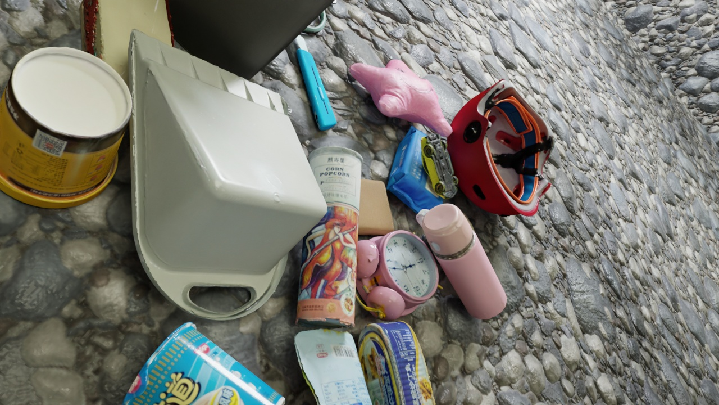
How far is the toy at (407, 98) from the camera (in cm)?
88.8
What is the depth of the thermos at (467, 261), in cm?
75.4
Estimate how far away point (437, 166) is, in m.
0.788
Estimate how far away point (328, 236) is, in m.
0.594
